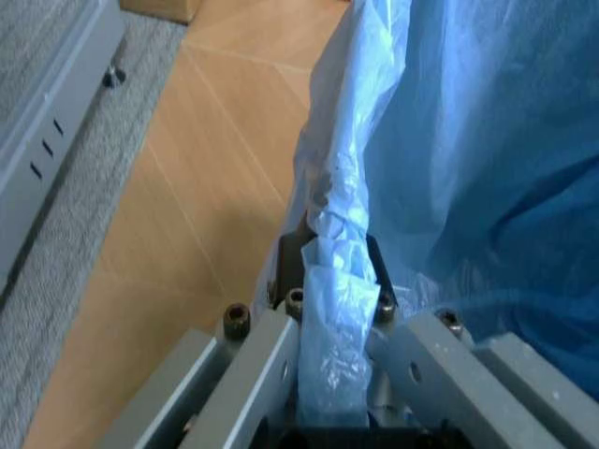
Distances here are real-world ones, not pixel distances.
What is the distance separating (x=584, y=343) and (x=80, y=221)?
58.9 centimetres

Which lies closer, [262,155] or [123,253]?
[123,253]

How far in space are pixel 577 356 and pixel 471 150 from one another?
0.393 ft

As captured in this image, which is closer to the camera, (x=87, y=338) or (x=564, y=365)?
(x=564, y=365)

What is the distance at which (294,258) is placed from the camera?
0.116 m

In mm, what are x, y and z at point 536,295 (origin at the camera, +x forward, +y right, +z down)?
(211, 170, 37)

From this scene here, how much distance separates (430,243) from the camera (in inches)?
9.43

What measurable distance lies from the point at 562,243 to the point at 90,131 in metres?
0.646

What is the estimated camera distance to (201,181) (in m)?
0.511

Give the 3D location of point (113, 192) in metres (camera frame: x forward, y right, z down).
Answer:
(0.488, -0.300, -0.042)

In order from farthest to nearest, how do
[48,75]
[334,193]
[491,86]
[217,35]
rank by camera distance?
[217,35]
[48,75]
[491,86]
[334,193]

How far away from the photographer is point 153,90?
0.577 m

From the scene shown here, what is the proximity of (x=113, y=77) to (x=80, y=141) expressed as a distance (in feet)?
0.381

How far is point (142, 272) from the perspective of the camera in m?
0.441

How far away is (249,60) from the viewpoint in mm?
632

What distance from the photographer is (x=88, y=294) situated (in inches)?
16.60

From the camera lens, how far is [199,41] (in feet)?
2.097

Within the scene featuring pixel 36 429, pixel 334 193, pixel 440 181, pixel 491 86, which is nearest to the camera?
pixel 334 193

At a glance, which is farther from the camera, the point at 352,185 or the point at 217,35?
the point at 217,35

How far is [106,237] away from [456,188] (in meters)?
0.474

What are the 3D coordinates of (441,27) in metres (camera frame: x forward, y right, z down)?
(0.163, 0.078, -0.081)

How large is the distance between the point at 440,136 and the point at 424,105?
20 millimetres

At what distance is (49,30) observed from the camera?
0.596 meters
